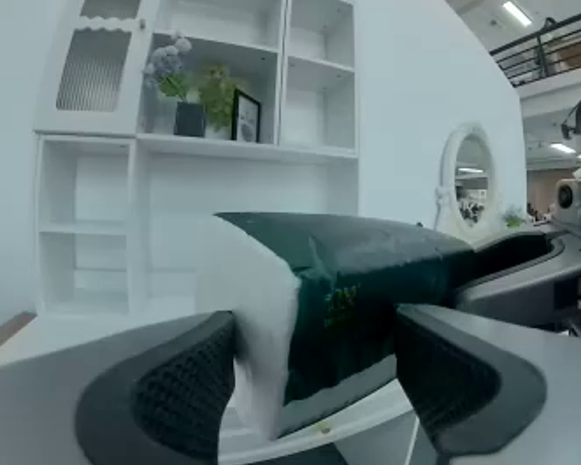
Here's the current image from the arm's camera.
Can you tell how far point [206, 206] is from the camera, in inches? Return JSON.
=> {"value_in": 38.3}
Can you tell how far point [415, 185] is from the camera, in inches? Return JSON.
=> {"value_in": 51.3}
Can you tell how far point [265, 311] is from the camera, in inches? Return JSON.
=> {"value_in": 4.2}
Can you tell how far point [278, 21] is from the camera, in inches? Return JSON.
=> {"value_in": 29.2}
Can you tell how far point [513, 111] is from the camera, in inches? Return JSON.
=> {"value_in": 65.2}
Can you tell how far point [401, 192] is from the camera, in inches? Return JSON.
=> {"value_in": 50.2}
